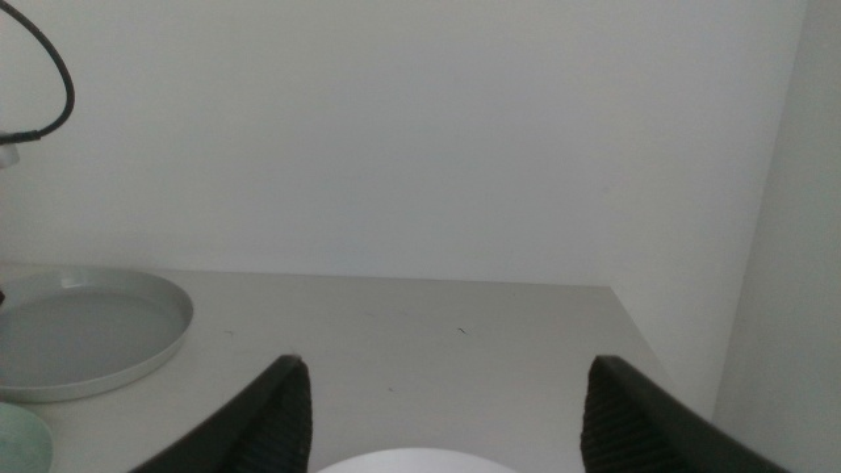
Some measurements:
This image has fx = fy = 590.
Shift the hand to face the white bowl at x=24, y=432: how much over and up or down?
257 millimeters to the left; 174 millimeters down

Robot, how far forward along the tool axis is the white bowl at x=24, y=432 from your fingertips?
About 207 millimeters

